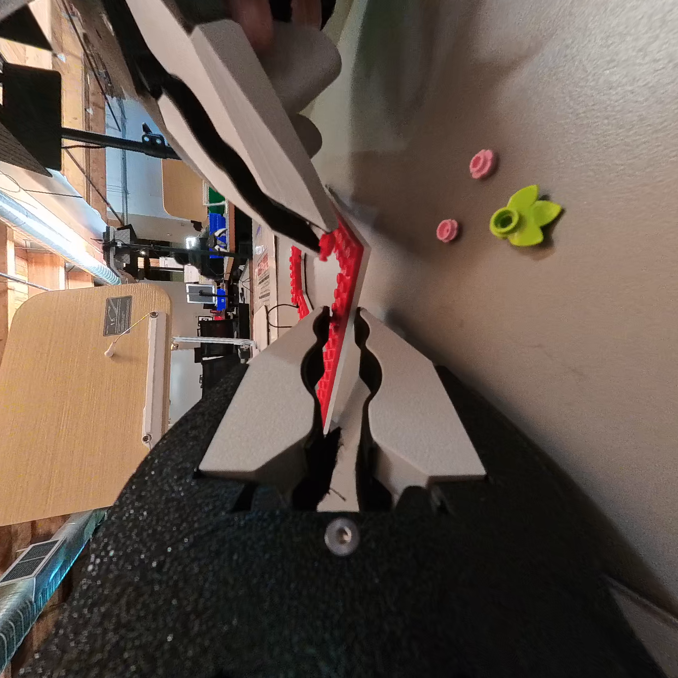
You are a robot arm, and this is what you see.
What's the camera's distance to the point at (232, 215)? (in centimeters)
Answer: 162.6
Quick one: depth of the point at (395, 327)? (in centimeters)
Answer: 13.8
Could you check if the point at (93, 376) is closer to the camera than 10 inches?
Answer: no
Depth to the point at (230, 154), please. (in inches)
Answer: 4.9
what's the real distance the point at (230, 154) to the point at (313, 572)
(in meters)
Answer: 0.148
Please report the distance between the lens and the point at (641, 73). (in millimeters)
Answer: 58
